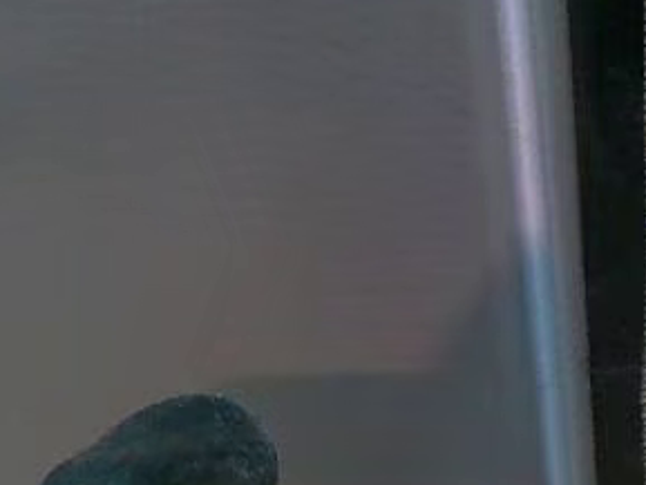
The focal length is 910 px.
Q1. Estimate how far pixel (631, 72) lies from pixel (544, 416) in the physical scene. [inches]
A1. Roughly 2.8 inches.

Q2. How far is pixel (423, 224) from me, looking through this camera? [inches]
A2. Roughly 6.5 inches.

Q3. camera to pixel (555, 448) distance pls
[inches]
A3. Roughly 7.0 inches.

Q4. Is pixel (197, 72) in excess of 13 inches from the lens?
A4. No.

